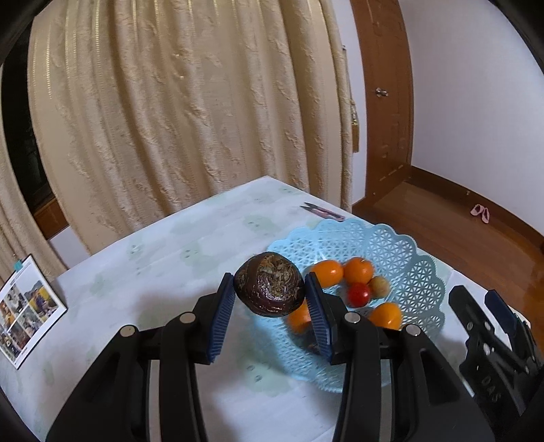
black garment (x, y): no black garment in this image
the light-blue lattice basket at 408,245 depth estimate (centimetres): 21
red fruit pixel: 358,294
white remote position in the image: no white remote in this image
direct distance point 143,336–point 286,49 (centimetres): 83
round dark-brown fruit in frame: Y
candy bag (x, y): can't see any candy bag
